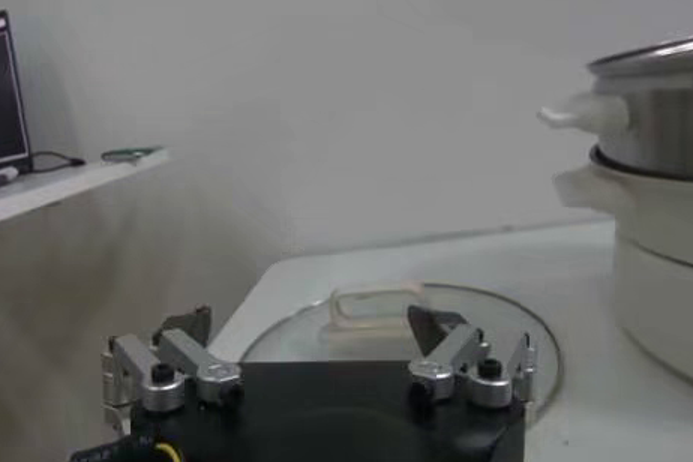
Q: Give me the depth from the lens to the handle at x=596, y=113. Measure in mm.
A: ~337 millimetres.
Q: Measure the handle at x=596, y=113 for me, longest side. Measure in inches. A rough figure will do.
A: ~2 inches.
